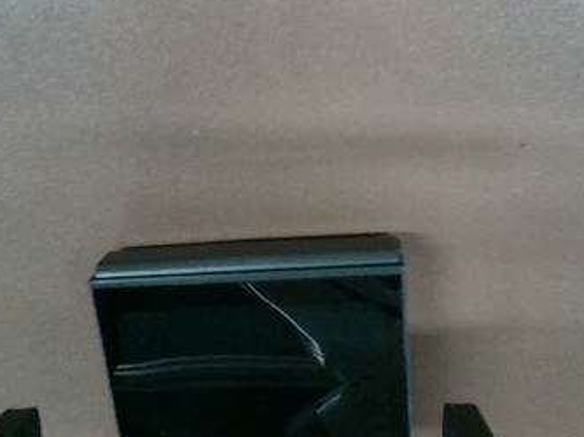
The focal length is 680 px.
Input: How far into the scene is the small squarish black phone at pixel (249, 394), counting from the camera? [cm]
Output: 16.1 centimeters.
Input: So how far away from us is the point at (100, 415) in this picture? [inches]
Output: 7.2 inches.
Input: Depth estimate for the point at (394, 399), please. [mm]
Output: 158 millimeters.
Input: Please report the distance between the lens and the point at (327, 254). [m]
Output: 0.152 meters.
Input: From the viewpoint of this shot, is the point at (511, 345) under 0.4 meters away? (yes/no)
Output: Yes.
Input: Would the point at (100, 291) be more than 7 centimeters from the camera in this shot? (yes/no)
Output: Yes.
